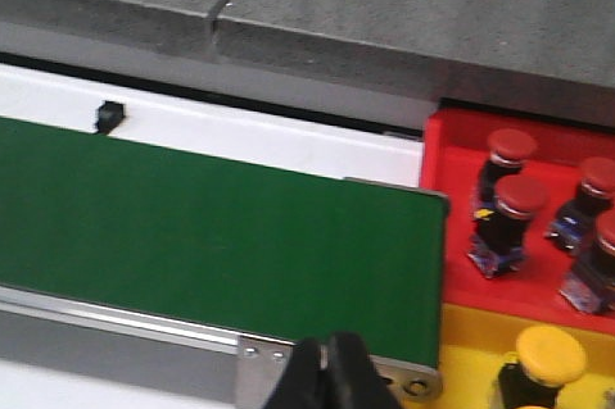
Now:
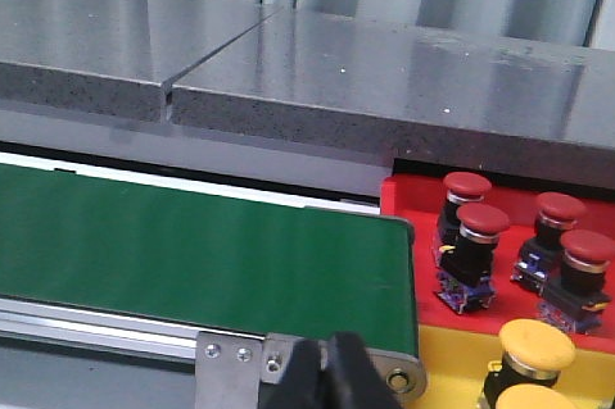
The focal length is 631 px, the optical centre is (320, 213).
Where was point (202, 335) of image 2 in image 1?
[241, 339]
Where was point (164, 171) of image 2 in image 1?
[210, 97]
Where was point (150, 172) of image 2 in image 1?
[196, 98]
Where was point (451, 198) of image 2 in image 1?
[494, 158]
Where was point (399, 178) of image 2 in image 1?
[445, 115]
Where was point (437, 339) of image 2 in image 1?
[461, 316]
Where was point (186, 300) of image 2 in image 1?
[230, 299]
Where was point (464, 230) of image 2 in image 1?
[500, 203]
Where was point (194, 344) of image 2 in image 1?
[235, 343]
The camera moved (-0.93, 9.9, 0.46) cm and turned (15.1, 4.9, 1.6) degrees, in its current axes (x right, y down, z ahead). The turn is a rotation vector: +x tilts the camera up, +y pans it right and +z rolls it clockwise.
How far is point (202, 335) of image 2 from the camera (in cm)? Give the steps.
In image 1: (241, 339)
Lens distortion: small
With the camera's turn undone = (241, 339) rotated by (-15.1, -4.9, -1.6) degrees = (181, 533)
Disparity in y = 533 - 335 = 198 px
Pixels from centre = 533 - 213 = 320 px
Depth = (focal length * move down - pixels from centre * move ahead) / disparity = (631 * 9.9 - 320 * 0.46) / 198 = (6246.9 - 147.2) / 198 = 6099.7 / 198 = 30.8 cm
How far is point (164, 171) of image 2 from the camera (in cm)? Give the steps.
In image 1: (210, 97)
Lens distortion: small
With the camera's turn undone = (210, 97) rotated by (-15.1, -4.9, -1.6) degrees = (154, 268)
Disparity in y = 268 - 171 = 97 px
Pixels from centre = 268 - 213 = 55 px
Depth = (focal length * move down - pixels from centre * move ahead) / disparity = (631 * 9.9 - 55 * 0.46) / 97 = (6246.9 - 25.3) / 97 = 6221.6 / 97 = 64.1 cm
